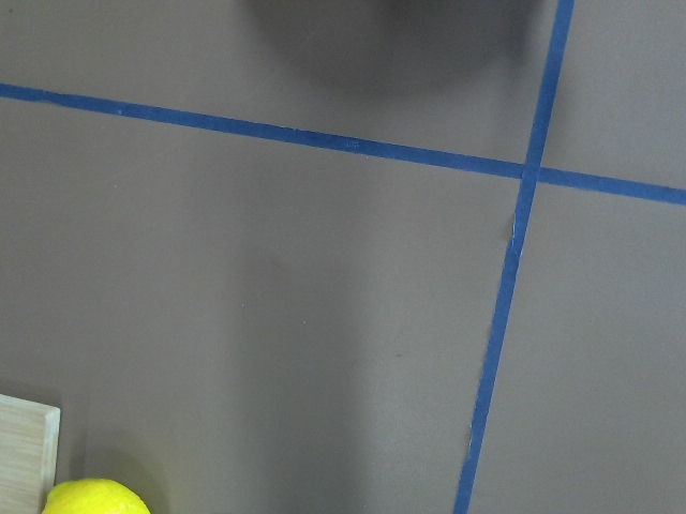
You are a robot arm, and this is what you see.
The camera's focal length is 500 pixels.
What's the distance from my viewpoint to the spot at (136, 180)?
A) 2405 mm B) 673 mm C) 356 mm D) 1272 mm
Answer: C
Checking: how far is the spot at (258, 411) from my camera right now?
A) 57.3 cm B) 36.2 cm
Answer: B
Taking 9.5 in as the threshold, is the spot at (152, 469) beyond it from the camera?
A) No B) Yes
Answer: B
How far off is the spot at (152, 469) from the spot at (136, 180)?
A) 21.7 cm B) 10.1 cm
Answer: A
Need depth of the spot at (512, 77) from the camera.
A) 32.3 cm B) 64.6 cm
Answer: A
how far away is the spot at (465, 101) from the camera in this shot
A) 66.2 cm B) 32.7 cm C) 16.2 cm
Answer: B
